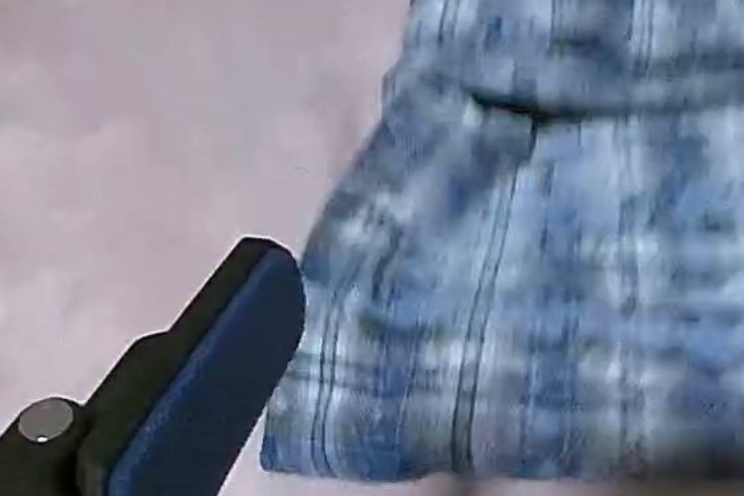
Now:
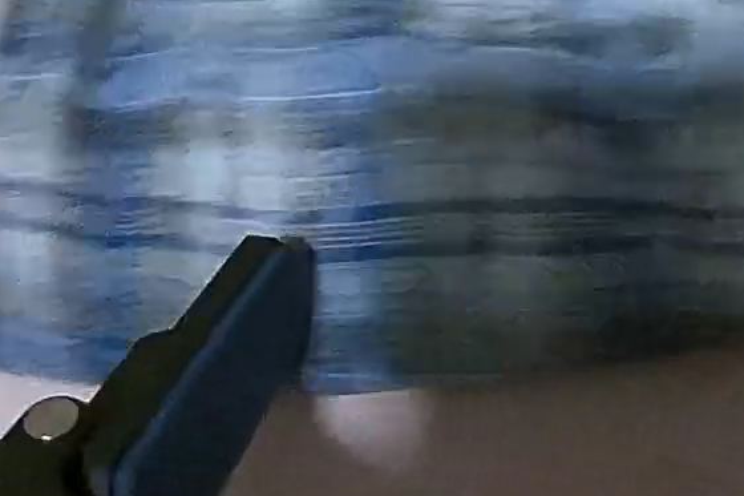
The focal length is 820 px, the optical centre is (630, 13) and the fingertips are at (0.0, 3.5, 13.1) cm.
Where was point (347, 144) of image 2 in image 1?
[539, 355]
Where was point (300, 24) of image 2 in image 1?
[511, 288]
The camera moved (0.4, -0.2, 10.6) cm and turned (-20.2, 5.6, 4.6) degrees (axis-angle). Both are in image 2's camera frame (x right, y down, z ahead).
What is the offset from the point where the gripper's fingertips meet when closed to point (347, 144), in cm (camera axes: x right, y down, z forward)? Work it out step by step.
Match in image 1: (539, 355)
Lens distortion: too large to triangulate
Depth ≈ 12.3 cm
Right of the camera ≈ -4.5 cm
Down from the camera ≈ 2.1 cm
From the fingertips = (right, down, depth) - fingertips = (-4.5, 2.1, 12.3) - (0.0, 3.5, 13.1) = (-4.5, -1.4, -0.8) cm
Between the fingers? maybe
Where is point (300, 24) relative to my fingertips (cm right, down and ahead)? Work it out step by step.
Match in image 1: (511, 288)
Lens distortion: too large to triangulate
Depth ≈ 13.9 cm
Right of the camera ≈ -5.9 cm
Down from the camera ≈ 0.2 cm
From the fingertips = (right, down, depth) - fingertips = (-5.9, 0.2, 13.9) - (0.0, 3.5, 13.1) = (-5.9, -3.3, 0.8) cm
Between the fingers? no
